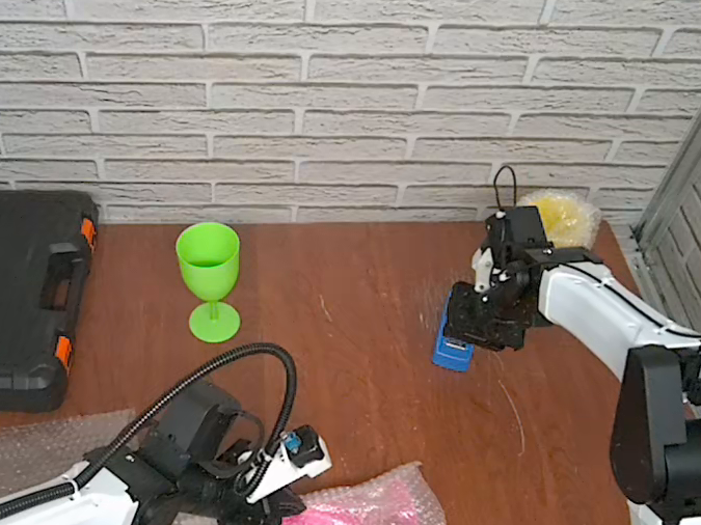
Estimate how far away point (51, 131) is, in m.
1.13
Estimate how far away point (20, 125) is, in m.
1.12
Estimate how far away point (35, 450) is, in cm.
96.9
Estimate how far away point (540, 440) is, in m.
0.99
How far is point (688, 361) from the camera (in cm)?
60.4
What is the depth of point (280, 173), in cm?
119.3
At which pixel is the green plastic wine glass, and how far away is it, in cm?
(208, 251), 100.9 cm
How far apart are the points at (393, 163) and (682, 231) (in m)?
0.47
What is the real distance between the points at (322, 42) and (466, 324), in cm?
42.3
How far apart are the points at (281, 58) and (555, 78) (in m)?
0.39
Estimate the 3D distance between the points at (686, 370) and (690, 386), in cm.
1.7
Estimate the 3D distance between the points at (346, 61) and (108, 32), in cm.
32.5
